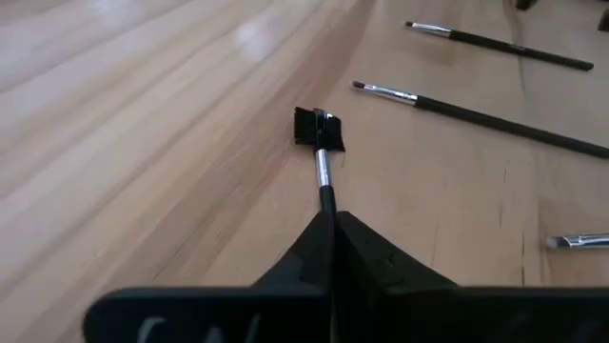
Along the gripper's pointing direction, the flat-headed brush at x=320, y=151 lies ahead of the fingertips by 0.01 metres.
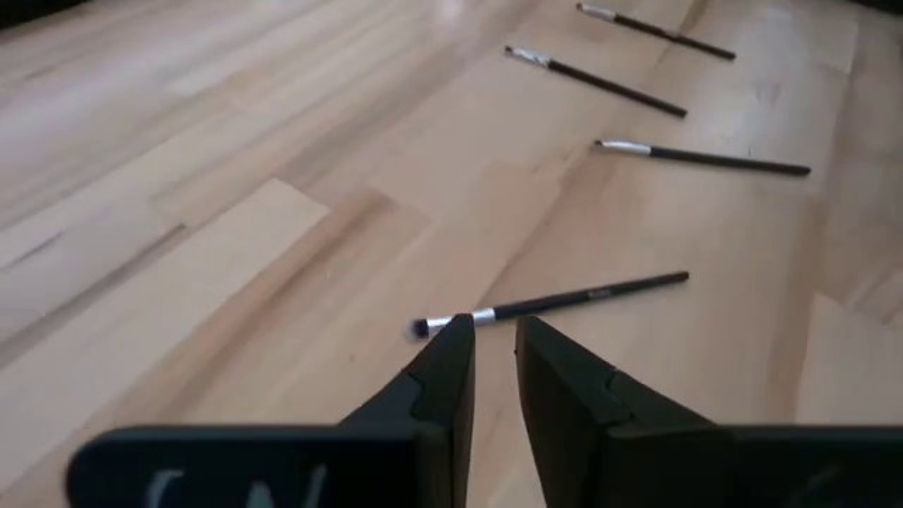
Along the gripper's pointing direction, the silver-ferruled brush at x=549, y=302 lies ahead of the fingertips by 0.10 metres.
